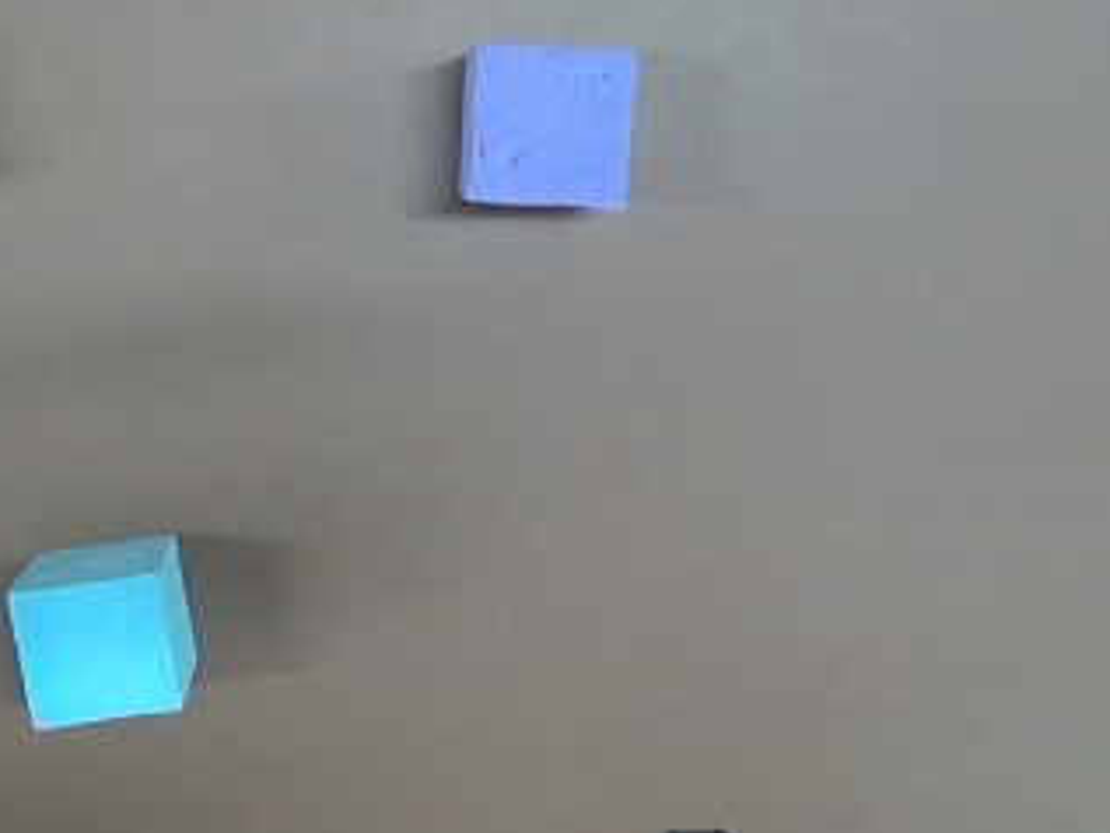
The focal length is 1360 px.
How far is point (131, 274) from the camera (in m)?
0.573
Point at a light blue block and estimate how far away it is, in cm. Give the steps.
Position in the image: (103, 628)
Opposite edges: (15, 646), (189, 621)
Apparent size = sqrt((189 - 15)**2 + (646 - 621)**2) = 176 px
Real size ~ 6.8 cm
Distance from the camera = focal length * real size / apparent size = 1360 * 6.8 / 176 = 52.5 cm
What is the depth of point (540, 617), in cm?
59.4
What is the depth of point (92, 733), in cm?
60.4
